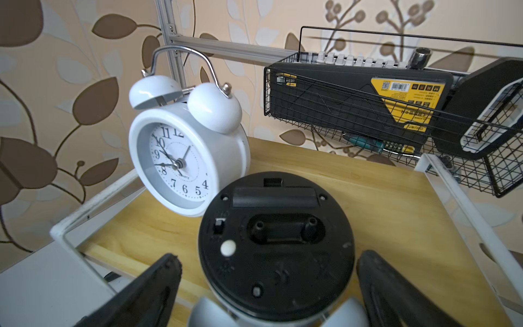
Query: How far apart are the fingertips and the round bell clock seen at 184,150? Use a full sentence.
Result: Measured at the fingertips, my distance to the round bell clock is 3.6 inches.
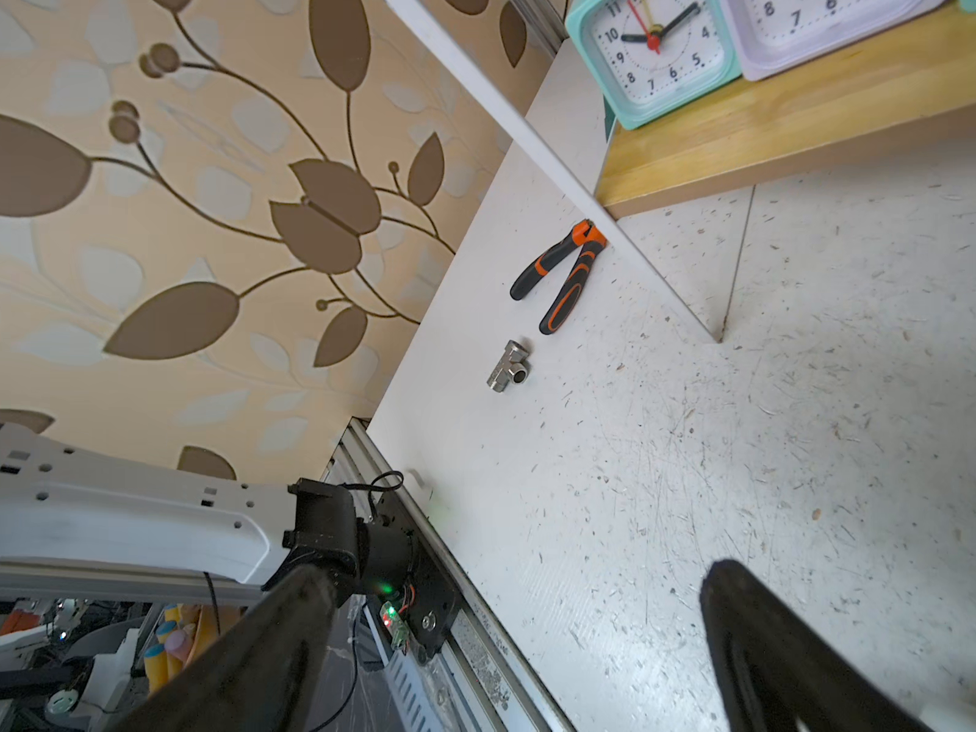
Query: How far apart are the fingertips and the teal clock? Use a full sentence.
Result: Measured at the fingertips, my distance to the teal clock is 7.5 inches.
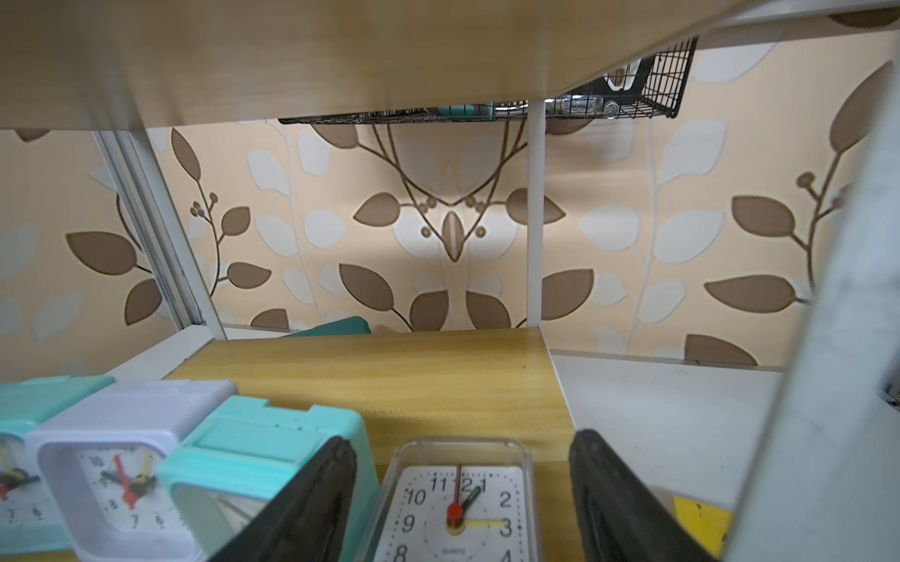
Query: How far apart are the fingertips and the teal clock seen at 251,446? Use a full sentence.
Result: Measured at the fingertips, my distance to the teal clock seen at 251,446 is 2.7 inches.
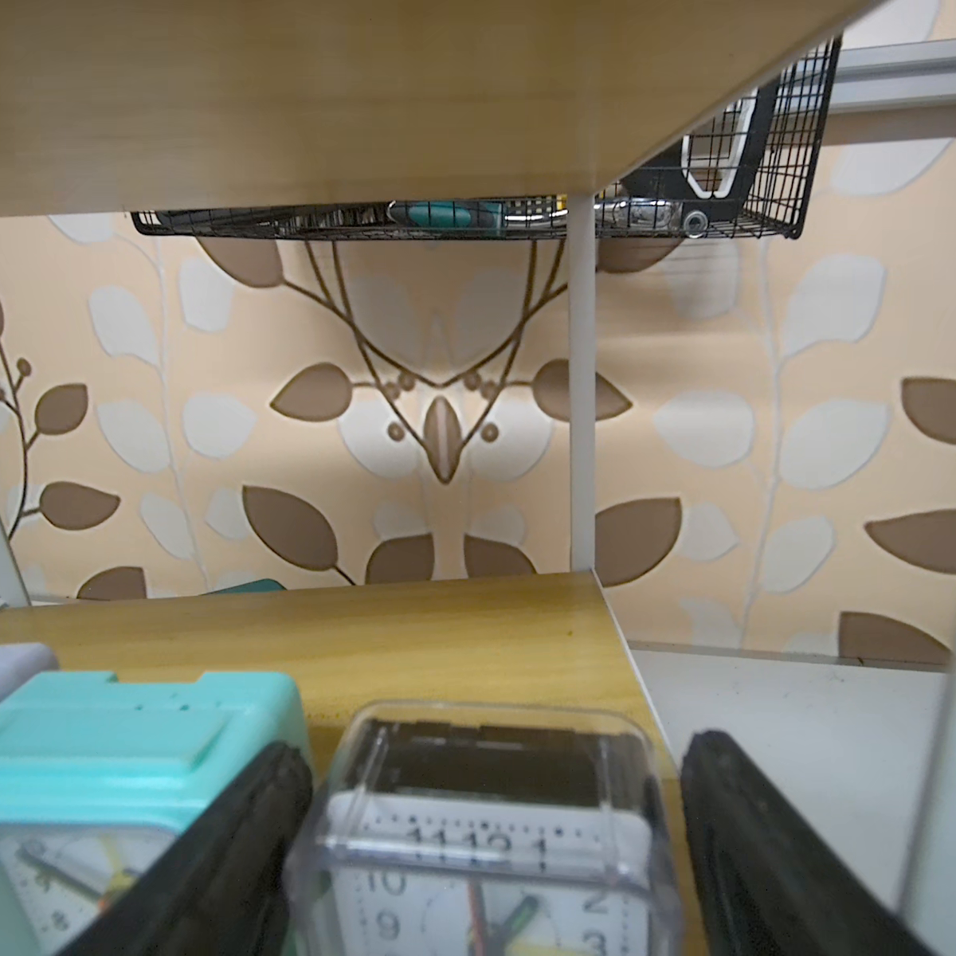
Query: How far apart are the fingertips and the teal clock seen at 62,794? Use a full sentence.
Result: Measured at the fingertips, my distance to the teal clock seen at 62,794 is 2.8 inches.
